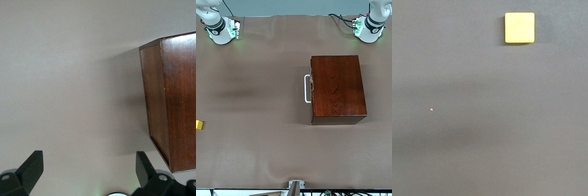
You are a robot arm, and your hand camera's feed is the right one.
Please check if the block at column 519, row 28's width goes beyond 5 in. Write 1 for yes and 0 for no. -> 0
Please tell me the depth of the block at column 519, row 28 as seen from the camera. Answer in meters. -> 0.503 m
